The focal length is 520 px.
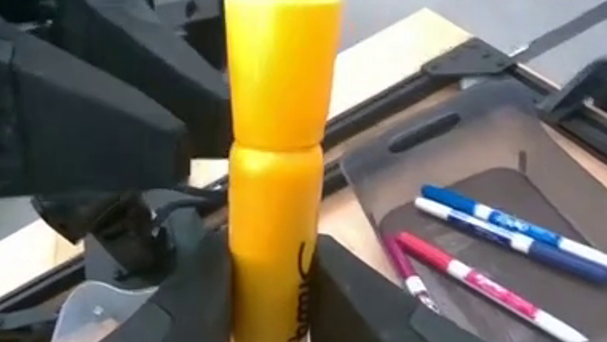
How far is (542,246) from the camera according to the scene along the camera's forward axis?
0.380 meters

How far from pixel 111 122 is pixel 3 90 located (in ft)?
0.078

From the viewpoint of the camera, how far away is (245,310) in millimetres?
95

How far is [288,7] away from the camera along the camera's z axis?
78 mm

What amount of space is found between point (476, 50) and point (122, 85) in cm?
50.2

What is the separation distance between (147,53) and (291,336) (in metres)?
0.065

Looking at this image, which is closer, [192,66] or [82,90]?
[82,90]

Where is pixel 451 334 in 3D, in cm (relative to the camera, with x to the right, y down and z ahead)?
(1.8, 2.1, 6.9)

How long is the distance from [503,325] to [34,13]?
0.338 m

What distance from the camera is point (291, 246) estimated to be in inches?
3.61

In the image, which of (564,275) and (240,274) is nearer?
(240,274)

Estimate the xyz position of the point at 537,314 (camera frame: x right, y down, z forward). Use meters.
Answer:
(0.144, 0.090, 0.348)

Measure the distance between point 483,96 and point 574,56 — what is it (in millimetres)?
1586

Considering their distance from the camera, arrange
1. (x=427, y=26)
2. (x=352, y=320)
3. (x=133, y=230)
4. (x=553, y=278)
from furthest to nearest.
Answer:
(x=427, y=26), (x=133, y=230), (x=553, y=278), (x=352, y=320)

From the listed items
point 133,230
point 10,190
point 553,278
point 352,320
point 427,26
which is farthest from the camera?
point 427,26

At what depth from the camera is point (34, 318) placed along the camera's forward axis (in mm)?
441

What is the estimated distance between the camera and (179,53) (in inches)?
4.27

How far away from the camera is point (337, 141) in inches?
20.56

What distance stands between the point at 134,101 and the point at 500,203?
387 millimetres

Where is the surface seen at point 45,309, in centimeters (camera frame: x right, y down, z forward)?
(-24.5, 13.2, 45.6)

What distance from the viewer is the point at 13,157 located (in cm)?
9.6

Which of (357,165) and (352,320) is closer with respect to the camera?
(352,320)

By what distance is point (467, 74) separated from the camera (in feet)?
1.698
